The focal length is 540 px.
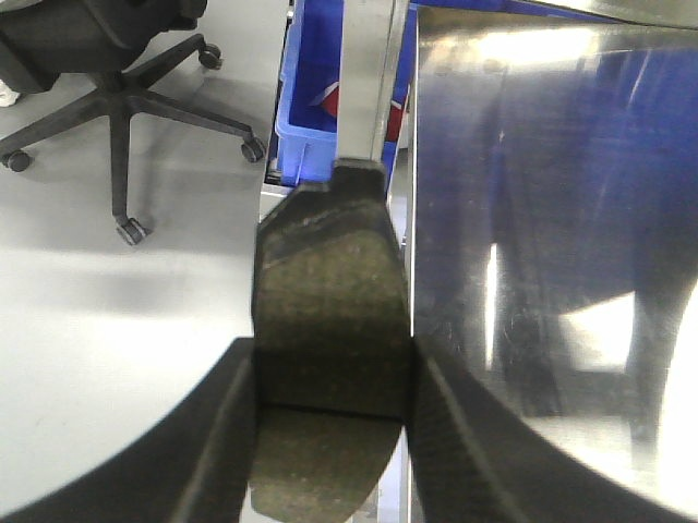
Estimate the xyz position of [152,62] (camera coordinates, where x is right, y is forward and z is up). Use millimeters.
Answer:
(-471, 1379, 447)

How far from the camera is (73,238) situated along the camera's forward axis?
1314 millimetres

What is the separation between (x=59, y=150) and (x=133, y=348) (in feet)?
2.01

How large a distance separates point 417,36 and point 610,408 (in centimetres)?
35.4

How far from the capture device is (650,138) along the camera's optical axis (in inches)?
17.75

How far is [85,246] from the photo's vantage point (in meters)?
1.30

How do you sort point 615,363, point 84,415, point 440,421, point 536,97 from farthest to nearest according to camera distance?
point 84,415, point 536,97, point 615,363, point 440,421

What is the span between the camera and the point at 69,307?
122.3 centimetres

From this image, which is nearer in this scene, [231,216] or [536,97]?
[536,97]

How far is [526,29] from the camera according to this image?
20.37 inches

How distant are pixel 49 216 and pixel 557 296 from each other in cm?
130.6

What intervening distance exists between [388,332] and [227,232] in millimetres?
1259

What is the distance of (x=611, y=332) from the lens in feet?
1.15

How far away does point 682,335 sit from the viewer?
0.35 meters

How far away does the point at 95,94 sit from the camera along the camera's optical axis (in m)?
1.30

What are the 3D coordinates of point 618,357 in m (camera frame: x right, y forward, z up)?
(0.179, 0.341, -0.077)

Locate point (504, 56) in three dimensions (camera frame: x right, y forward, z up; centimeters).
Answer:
(15.7, 50.3, 16.9)

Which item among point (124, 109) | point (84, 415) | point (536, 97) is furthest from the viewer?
point (124, 109)

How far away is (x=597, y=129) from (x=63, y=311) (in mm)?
1159

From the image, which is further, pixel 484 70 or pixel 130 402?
pixel 130 402

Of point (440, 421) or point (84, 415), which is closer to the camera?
point (440, 421)

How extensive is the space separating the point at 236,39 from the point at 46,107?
58.8 centimetres

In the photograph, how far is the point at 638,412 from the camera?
1.054ft
